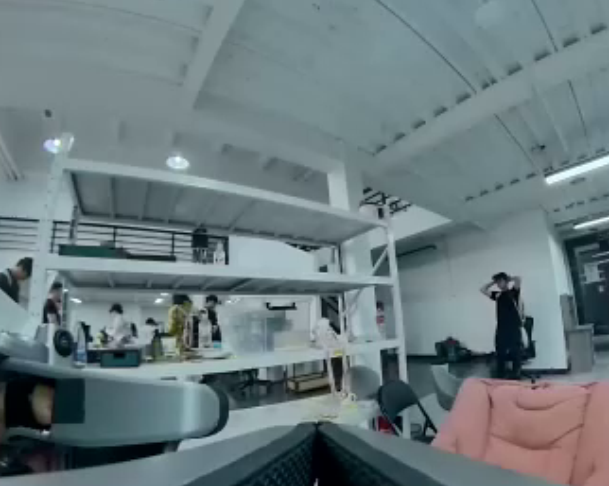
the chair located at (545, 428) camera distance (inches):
25.7
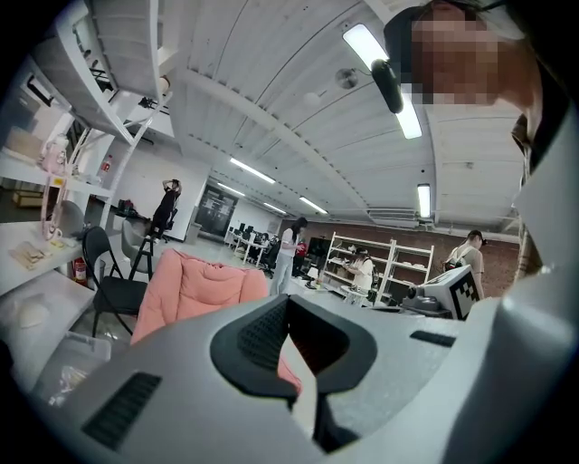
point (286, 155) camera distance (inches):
109.6
